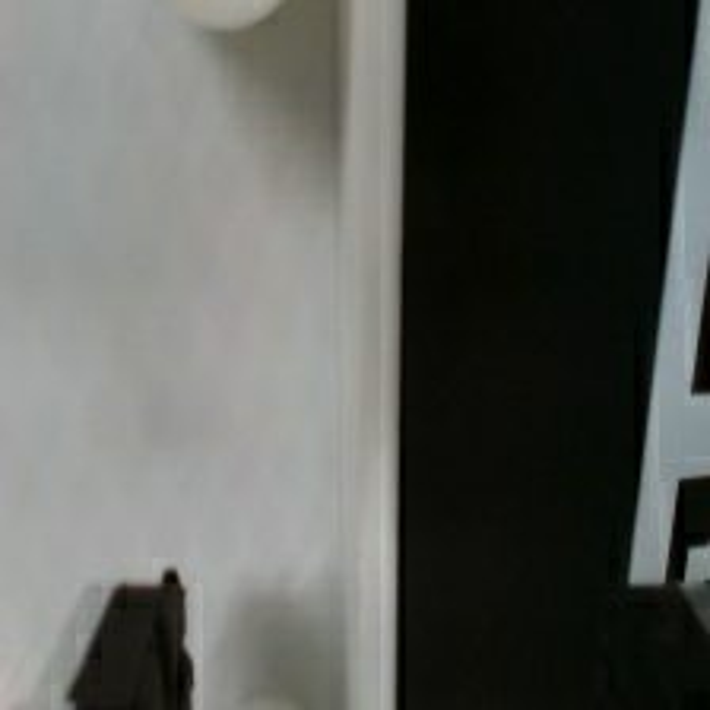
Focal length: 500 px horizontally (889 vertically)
Measured from the camera, the point at (x=534, y=572) is 0.128 meters away.
From the look of it, the point at (x=134, y=435) is 0.101 meters from the camera.
The point at (x=52, y=305) and the point at (x=524, y=153) sit about 0.096 meters from each other.
The distance of the point at (x=14, y=534) from the point at (x=296, y=337) is about 0.060 meters.
The distance from the point at (x=134, y=435) to the point at (x=534, y=572) is 0.096 meters.
